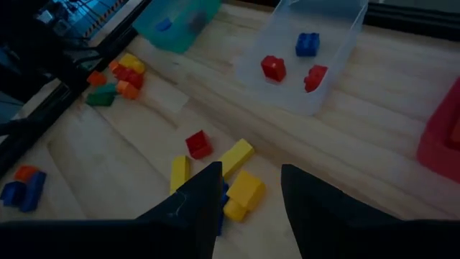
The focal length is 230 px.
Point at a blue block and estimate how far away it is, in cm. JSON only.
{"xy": [307, 46], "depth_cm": 36.9}
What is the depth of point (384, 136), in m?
0.288
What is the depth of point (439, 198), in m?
0.241
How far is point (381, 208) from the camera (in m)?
0.255
